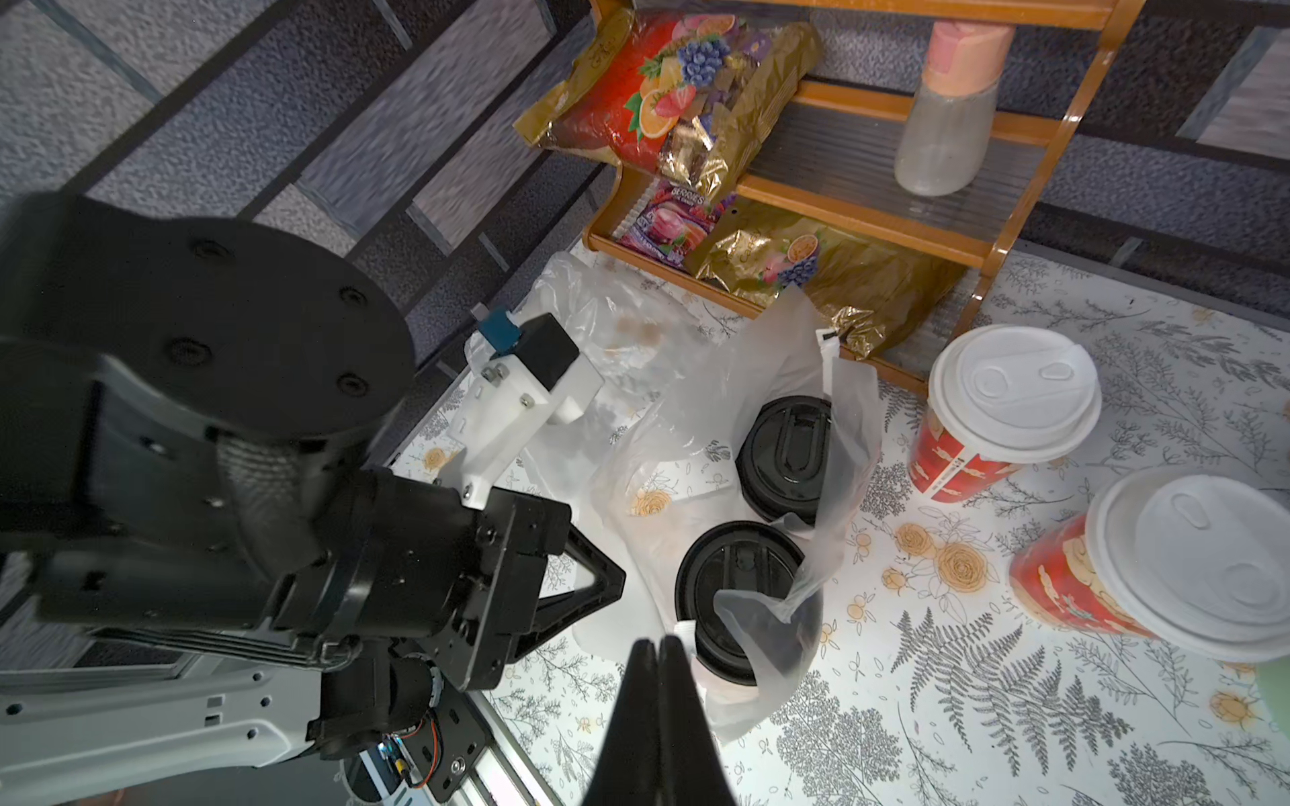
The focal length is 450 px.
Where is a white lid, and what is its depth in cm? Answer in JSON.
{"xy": [1014, 393], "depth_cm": 27.9}
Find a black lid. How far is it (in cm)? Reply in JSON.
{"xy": [786, 446], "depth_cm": 30.5}
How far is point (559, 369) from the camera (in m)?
0.215
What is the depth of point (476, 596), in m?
0.174
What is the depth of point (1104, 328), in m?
0.447
